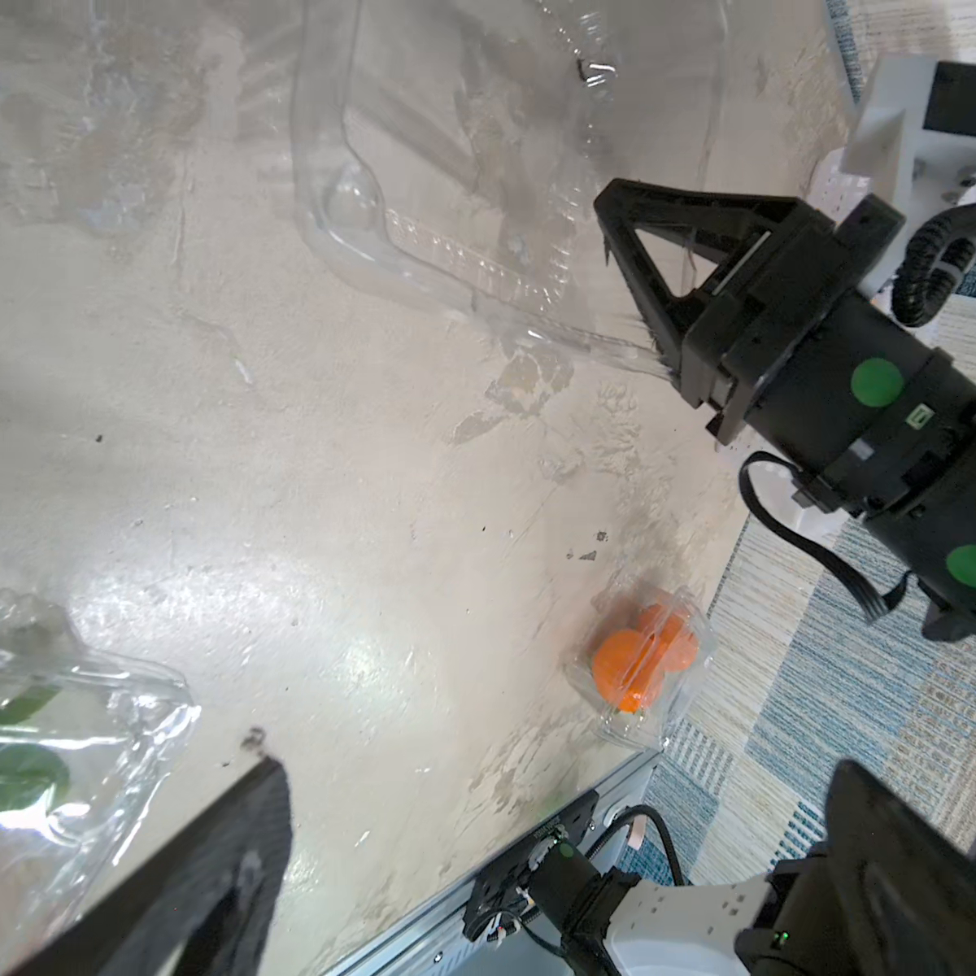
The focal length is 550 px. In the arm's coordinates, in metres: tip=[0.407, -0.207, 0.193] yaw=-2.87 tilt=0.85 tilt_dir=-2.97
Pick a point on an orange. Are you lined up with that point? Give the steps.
Orange: at (627, 676)
Spot straight below the gripper: (195, 448)
Gap right in the picture ≈ 0.232 m
Gap up in the picture ≈ -0.290 m
Picture right, in the arm's axes = (cos(yaw), sin(yaw)) = (cos(-2.87), sin(-2.87)) = (-0.963, -0.268)
Picture up, in the arm's axes = (-sin(yaw), cos(yaw)) = (0.268, -0.963)
Move = gap right × picture right + gap up × picture up = 0.232 × (-0.963, -0.268) + (-0.290) × (0.268, -0.963) = (-0.301, 0.217) m
Target = tip + move = (0.407, -0.207) + (-0.301, 0.217) = (0.106, 0.010) m
Length of the move = √((-0.301)² + 0.217²) = 0.371 m
Lined up (within 0.02 m)? 0.371 ≥ 0.02, so no
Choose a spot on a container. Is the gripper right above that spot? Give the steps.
Container: at (470, 113)
Spot straight below the gripper: (195, 448)
Gap right in the picture ≈ 0.129 m
Gap up in the picture ≈ 0.095 m
Picture right, in the arm's axes = (cos(yaw), sin(yaw)) = (cos(-2.87), sin(-2.87)) = (-0.963, -0.268)
Picture up, in the arm's axes = (-sin(yaw), cos(yaw)) = (0.268, -0.963)
Move = gap right × picture right + gap up × picture up = 0.129 × (-0.963, -0.268) + 0.095 × (0.268, -0.963) = (-0.099, -0.126) m
Target = tip + move = (0.407, -0.207) + (-0.099, -0.126) = (0.308, -0.333) m
Length of the move = √((-0.099)² + (-0.126)²) = 0.160 m
Lined up (within 0.02 m)? 0.160 ≥ 0.02, so no
